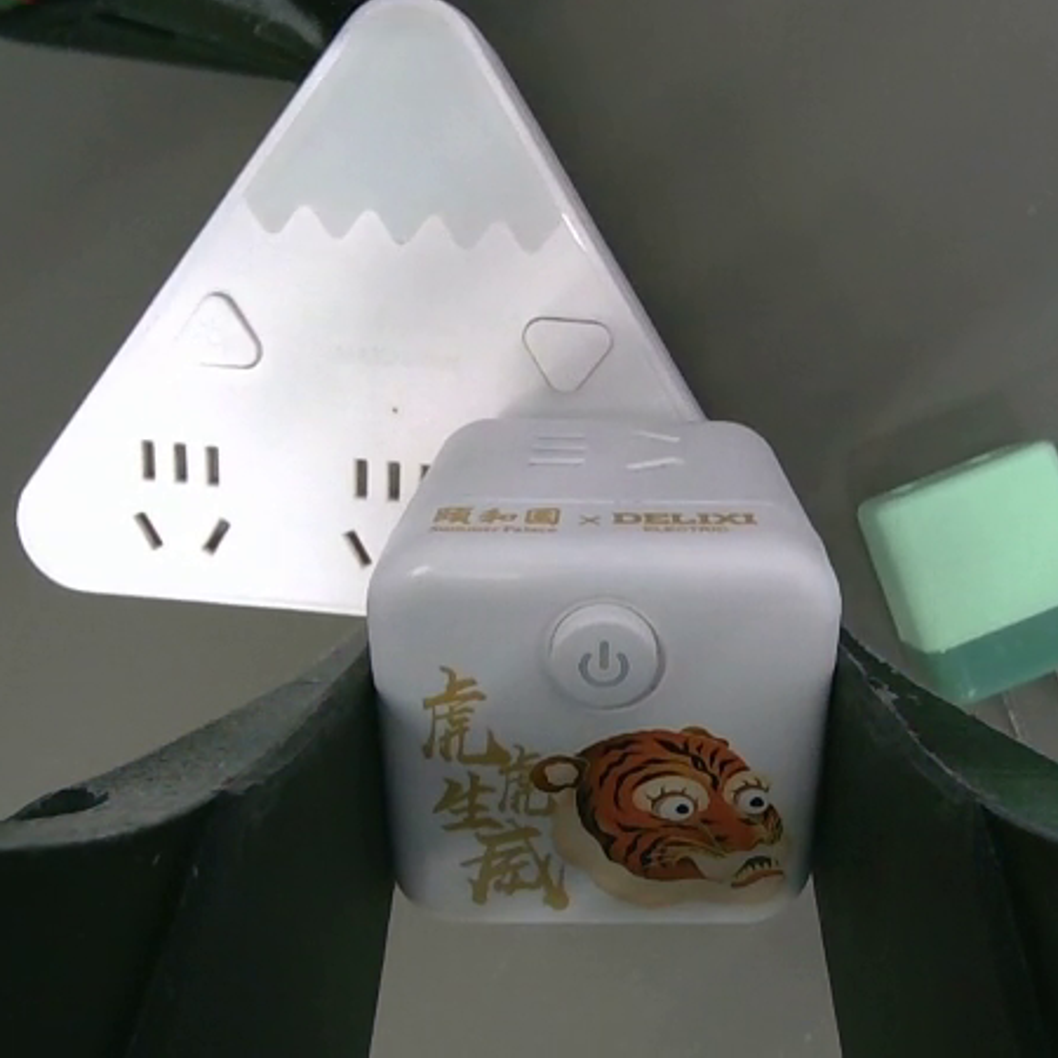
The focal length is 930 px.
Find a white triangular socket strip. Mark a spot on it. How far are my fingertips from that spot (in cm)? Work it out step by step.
Where the fingertips would meet: at (609, 626), depth ~ 14.9 cm
White triangular socket strip: at (346, 316), depth ~ 16.3 cm
Ahead = object depth - fingertip depth = 16.3 - 14.9 = 1.4 cm
Right of the fingertips ~ -4.7 cm
Down from the fingertips ~ -5.3 cm
Total distance = sqrt(ahead**2 + right**2 + down**2) = sqrt(1.4**2 + (-4.7)**2 + (-5.3)**2) = 7.2 cm
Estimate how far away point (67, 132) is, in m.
0.204
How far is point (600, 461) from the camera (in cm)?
13.3
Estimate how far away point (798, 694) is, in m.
0.109
